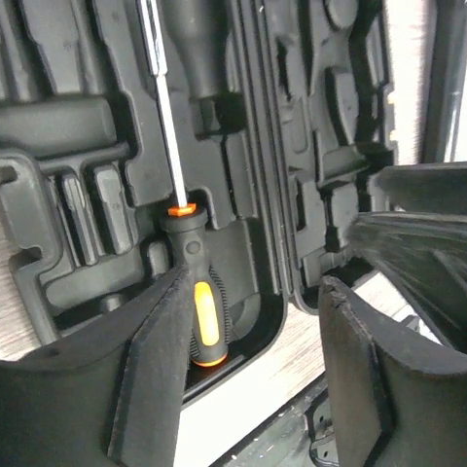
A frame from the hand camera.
Input: Which way — left or right — should the gripper slide to avoid the tool kit at (178,122)?
Output: right
Input: Would moving the gripper to the right take it away from the screwdriver at (184,224)? True or false?
Output: true
Input: Considering only the image's vertical axis, to reach the screwdriver at (184,224), which way does the tool kit at (178,122) need to move?
Output: down
